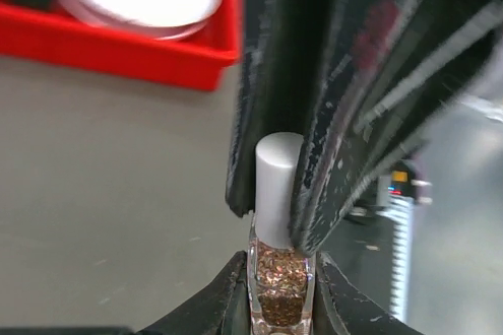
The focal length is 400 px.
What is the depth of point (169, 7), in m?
0.540
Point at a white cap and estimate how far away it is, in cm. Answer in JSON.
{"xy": [277, 150], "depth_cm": 10.1}
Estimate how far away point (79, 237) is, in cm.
40.3
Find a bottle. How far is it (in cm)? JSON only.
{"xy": [279, 274], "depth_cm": 11.7}
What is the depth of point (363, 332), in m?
0.076
